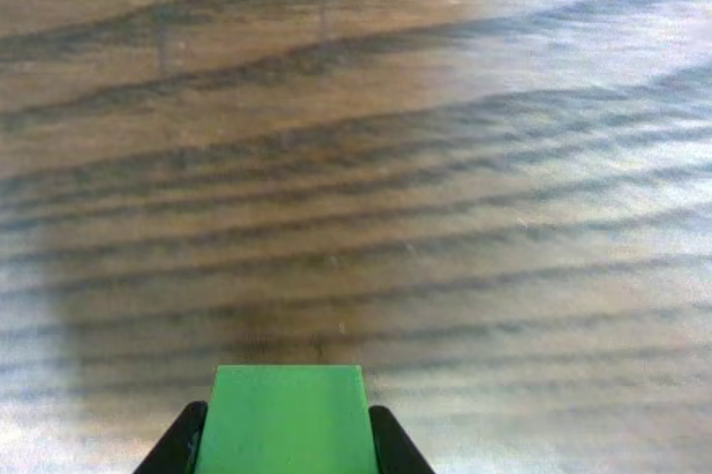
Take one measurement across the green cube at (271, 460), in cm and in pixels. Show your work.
Physical span ≈ 2.6 cm
Opposite edges: (198, 460), (375, 460)
Span in pixels = 375 - 198 = 177 px
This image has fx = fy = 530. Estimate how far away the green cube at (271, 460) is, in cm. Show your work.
Depth = focal length × physical span / span in pixels = 530 × 2.6 / 177 = 7.8 cm
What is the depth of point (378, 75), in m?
0.085
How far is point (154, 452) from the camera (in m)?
0.082
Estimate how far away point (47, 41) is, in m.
0.084
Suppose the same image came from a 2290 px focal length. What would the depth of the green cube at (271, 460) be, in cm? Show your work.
Depth = focal length × physical span / span in pixels = 2290 × 2.6 / 177 = 33.6 cm
